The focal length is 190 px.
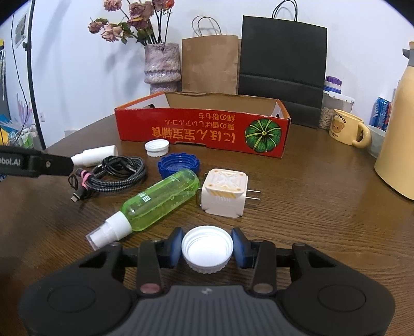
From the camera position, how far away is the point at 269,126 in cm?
27.8

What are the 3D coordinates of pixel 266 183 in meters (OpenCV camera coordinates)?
(0.076, -0.005, 0.245)

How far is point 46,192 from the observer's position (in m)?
0.22

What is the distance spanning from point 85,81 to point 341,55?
3.881 ft

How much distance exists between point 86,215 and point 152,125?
0.20m

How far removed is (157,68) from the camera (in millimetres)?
529

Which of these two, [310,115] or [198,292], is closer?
[198,292]

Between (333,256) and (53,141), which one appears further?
(53,141)

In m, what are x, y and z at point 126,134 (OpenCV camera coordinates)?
(-0.164, -0.106, 0.355)

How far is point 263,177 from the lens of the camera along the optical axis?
25.6cm

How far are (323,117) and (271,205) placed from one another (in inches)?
17.44

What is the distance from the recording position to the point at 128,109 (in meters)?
0.32

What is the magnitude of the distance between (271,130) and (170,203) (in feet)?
0.65

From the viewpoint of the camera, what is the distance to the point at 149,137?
346mm

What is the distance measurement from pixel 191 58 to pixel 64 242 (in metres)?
0.64

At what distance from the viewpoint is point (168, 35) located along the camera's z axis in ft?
1.82

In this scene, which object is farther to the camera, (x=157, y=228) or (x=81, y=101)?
(x=81, y=101)

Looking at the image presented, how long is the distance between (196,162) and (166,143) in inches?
3.63

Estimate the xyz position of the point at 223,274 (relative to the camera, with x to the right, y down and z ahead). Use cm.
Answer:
(1.2, 6.8, 13.8)

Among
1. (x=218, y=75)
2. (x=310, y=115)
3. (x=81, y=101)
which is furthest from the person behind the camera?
(x=81, y=101)

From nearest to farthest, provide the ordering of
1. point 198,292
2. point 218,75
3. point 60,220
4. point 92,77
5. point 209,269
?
point 198,292 → point 209,269 → point 60,220 → point 218,75 → point 92,77

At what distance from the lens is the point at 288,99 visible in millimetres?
474

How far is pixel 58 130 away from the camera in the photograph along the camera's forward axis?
106.2 centimetres
